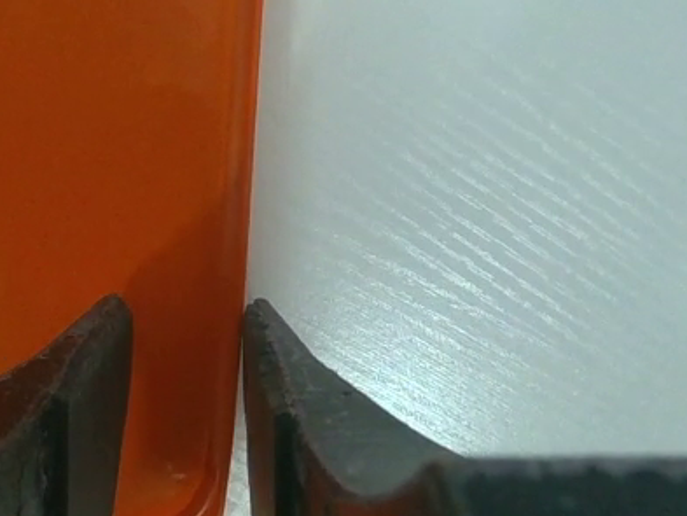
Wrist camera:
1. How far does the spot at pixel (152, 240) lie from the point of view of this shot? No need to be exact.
142 mm
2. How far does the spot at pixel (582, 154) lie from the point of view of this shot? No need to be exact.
161 mm
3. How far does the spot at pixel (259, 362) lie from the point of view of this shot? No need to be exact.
112 mm
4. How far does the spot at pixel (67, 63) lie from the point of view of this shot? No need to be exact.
132 mm
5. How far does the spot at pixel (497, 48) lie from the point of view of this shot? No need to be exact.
154 mm
